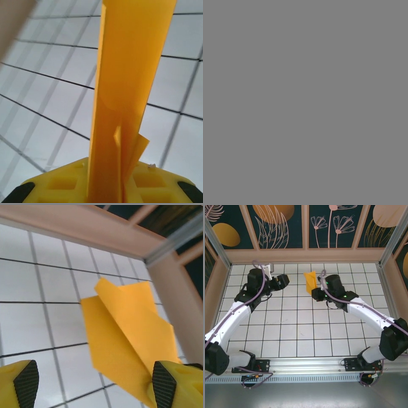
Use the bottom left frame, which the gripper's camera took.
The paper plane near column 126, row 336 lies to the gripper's right.
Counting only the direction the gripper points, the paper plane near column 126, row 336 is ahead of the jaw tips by 11.4cm.
